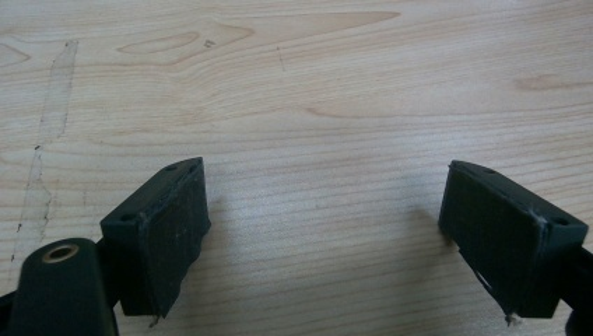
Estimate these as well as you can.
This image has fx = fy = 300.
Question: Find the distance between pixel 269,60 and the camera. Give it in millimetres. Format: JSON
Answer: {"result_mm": 151}

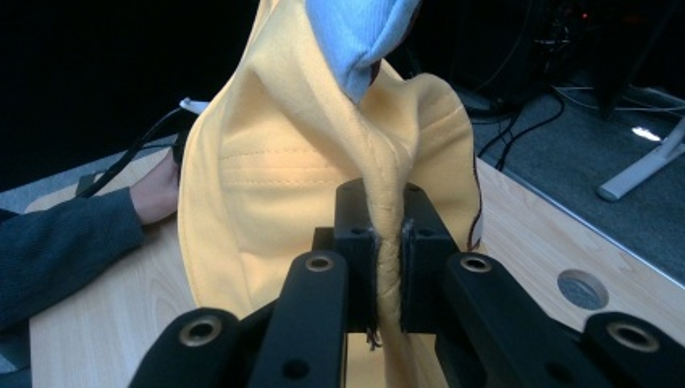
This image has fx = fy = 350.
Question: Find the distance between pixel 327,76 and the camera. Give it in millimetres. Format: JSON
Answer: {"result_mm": 92}

